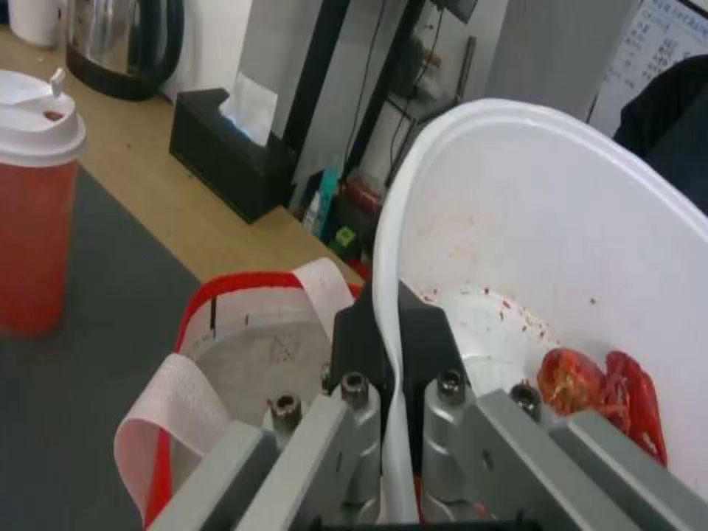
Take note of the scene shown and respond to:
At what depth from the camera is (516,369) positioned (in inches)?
8.34

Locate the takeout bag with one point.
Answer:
(243,340)

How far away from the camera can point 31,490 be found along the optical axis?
12.65 inches

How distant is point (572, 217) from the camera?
20.2cm

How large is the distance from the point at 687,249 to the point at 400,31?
1.189 m

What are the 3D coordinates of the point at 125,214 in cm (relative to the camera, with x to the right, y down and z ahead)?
(-35.8, -6.3, 55.8)

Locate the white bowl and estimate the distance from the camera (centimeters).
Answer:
(561, 243), 20.7 centimeters

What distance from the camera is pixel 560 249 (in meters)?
0.208

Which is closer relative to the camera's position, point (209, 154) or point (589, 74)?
point (209, 154)

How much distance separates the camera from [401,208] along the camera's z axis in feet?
0.425

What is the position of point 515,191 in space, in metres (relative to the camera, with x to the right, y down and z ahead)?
(0.089, -0.031, 0.197)

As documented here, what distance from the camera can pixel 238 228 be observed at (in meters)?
0.670

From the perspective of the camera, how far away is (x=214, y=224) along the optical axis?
0.647m

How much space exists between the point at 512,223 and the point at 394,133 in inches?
62.63

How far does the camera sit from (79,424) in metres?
0.367

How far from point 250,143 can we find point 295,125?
0.182 metres

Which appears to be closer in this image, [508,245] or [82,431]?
[508,245]

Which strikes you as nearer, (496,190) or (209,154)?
(496,190)

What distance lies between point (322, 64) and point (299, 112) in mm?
99
